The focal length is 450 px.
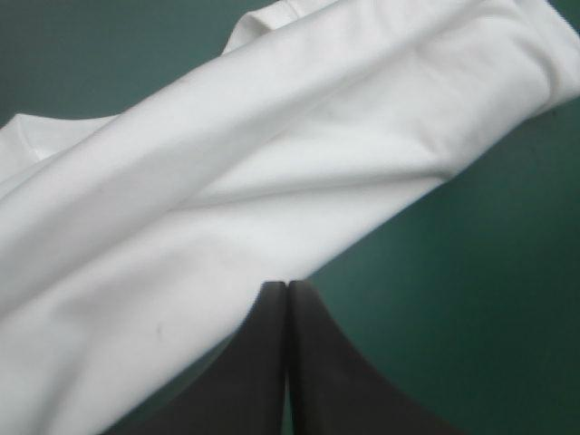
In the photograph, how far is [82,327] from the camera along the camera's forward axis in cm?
21.3

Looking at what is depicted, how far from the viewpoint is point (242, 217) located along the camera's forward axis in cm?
24.7

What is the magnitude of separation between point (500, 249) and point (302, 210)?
14.1 cm

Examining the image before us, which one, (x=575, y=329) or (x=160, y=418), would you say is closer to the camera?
(x=160, y=418)

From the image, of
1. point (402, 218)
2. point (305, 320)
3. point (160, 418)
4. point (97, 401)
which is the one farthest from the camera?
point (402, 218)

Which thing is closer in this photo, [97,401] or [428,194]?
[97,401]

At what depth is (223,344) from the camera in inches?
9.24

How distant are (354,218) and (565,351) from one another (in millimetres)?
173

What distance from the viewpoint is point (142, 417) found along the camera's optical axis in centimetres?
21.6

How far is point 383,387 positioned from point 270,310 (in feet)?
0.11

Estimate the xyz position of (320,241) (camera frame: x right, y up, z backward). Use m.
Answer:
(0.020, -0.027, -0.258)

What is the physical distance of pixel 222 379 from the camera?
7.3 centimetres

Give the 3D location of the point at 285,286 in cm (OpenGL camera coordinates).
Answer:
(0.0, -2.3, -11.2)

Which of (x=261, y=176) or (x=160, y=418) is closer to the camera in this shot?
(x=160, y=418)

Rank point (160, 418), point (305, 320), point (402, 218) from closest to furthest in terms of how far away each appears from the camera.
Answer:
point (160, 418)
point (305, 320)
point (402, 218)

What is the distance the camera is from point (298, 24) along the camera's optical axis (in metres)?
0.27

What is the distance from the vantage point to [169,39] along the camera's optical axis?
256mm

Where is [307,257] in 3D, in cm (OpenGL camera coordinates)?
(1.2, -3.6, -25.3)

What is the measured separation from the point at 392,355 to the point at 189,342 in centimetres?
11.7

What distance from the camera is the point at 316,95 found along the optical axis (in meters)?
0.26

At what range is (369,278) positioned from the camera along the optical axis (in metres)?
0.27

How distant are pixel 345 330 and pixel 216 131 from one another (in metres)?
0.13
